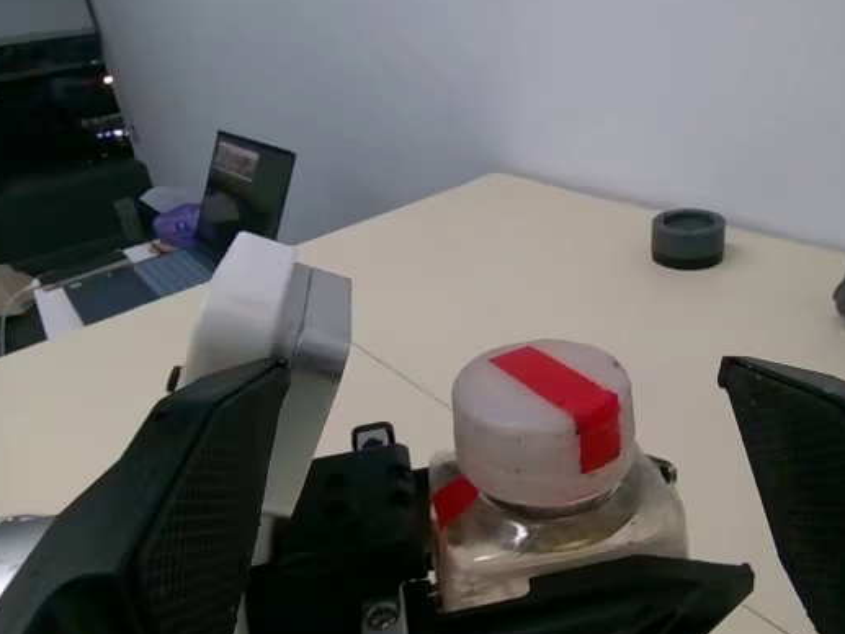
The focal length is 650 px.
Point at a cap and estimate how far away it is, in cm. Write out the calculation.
Location: (543, 407)
Opposite edges: (455, 423), (633, 423)
Size in pixels = 633 - 455 = 178 px
True size: about 3.4 cm
Depth = focal length * true size / size in pixels = 650 * 3.4 / 178 = 12.4 cm
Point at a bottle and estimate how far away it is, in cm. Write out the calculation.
Location: (548, 487)
Opposite edges: (511, 344), (565, 567)
Size in pixels = sqrt((565 - 511)^2 + (567 - 344)^2) = 229 px
True size: about 4.5 cm
Depth = focal length * true size / size in pixels = 650 * 4.5 / 229 = 12.8 cm
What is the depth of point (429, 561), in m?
0.129
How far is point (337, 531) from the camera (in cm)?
13.0
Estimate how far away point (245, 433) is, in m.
0.083
